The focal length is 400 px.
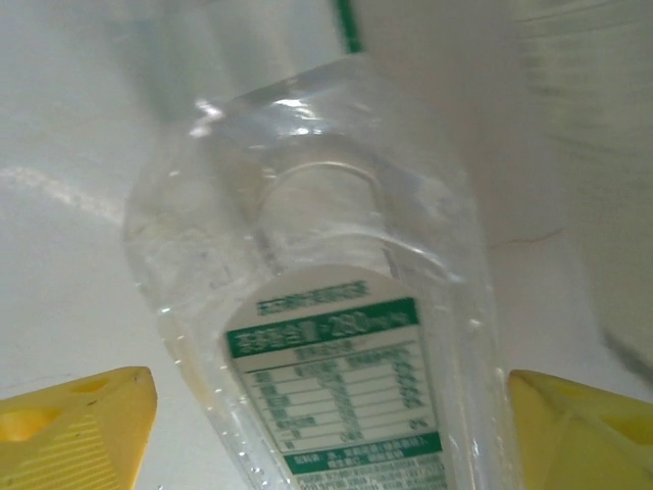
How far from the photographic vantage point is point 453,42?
0.312ft

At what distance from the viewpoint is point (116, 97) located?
0.316 ft

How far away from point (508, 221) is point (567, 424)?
60 mm

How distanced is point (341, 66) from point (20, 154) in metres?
0.08

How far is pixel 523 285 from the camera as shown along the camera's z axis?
0.413 ft

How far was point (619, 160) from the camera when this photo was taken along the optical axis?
4.33 inches

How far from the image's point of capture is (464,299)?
12.6 centimetres

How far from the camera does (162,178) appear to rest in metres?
0.10

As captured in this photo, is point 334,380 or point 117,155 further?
point 117,155

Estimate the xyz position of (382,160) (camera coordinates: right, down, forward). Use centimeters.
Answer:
(1.5, -2.2, 10.5)

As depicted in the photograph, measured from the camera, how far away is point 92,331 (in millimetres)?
125

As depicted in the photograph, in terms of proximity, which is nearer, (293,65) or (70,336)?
(293,65)

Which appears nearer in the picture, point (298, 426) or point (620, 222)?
point (298, 426)

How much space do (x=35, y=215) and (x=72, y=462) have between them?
7.1cm

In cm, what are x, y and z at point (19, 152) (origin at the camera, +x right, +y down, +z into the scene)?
(-7.7, -2.3, 10.0)

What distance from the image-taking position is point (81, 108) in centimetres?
9.7

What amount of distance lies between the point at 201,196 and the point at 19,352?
82mm

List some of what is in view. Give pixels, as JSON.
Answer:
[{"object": "clear green-labelled bottle", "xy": [337, 388]}]
